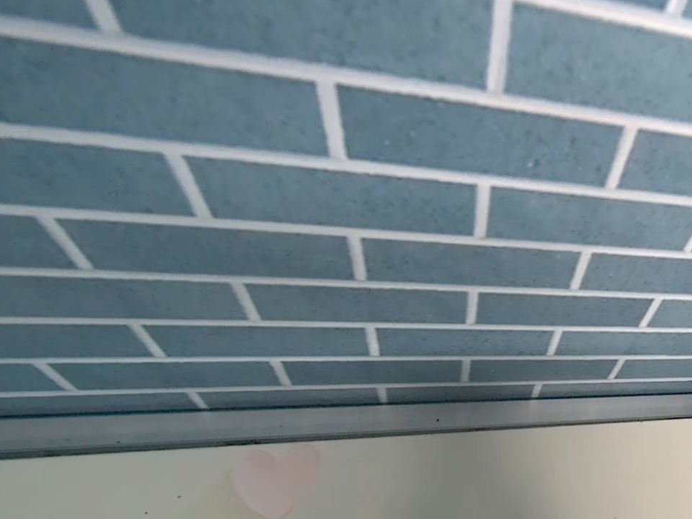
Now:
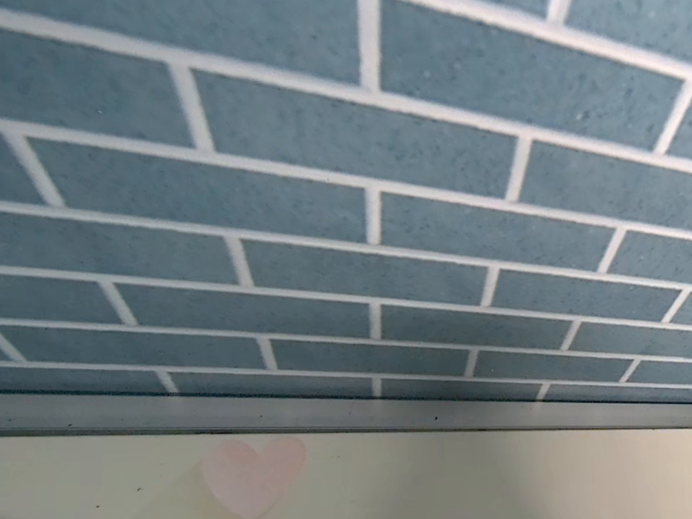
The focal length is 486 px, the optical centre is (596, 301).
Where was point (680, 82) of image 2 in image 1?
[620, 129]
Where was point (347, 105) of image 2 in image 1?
[321, 172]
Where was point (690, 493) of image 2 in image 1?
[675, 480]
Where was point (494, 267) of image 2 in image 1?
[473, 291]
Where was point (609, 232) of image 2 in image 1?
[575, 256]
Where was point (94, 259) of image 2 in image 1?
[123, 307]
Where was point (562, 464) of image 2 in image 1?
[552, 459]
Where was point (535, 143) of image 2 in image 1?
[493, 189]
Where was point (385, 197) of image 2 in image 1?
[365, 242]
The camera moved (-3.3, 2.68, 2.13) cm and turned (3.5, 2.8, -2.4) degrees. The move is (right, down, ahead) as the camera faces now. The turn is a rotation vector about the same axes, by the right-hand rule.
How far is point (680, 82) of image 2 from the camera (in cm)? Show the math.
Match in image 1: (620, 129)
Lens distortion: small, but non-square pixels can throw off triangulation
Depth ≈ 20.7 cm
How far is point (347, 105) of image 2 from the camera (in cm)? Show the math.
Match in image 1: (321, 172)
Lens distortion: small, but non-square pixels can throw off triangulation
Depth ≈ 19.4 cm
